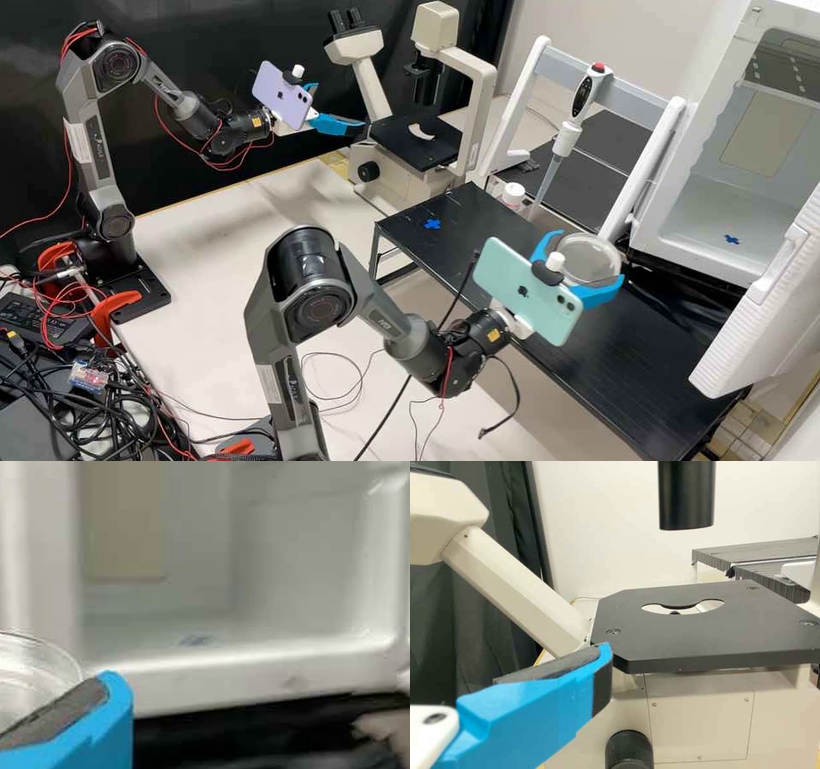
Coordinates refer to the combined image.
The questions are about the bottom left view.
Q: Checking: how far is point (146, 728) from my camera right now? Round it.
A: about 43cm
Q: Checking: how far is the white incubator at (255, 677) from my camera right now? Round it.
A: about 43cm
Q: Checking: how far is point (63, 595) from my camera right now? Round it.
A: about 38cm
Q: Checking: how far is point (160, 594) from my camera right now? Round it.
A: about 71cm
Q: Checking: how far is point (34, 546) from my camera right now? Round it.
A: about 37cm
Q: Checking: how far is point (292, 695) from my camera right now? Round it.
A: about 44cm
